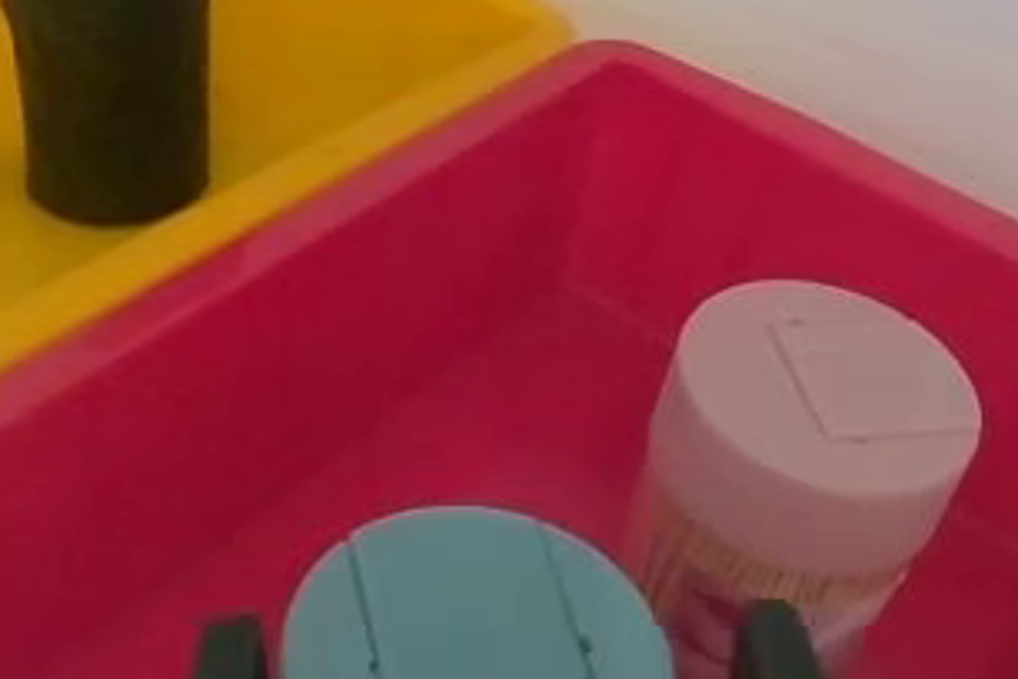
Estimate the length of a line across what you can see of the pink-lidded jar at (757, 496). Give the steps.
Physical span ≈ 4.5 cm
Edge pixels: (650, 443), (906, 571)
Span in the image = √((906 − 650)² + (571 − 443)²) = 286 px
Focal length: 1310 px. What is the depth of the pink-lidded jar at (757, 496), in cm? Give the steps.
Depth = focal length × physical span ÷ span in the image = 1310 × 4.5 ÷ 286 = 20.6 cm
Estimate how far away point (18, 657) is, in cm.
23.4
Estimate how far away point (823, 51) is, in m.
0.34
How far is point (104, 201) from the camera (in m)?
0.33
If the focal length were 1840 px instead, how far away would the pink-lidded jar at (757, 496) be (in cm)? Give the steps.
Depth = focal length × physical span ÷ span in the image = 1840 × 4.5 ÷ 286 = 29.0 cm
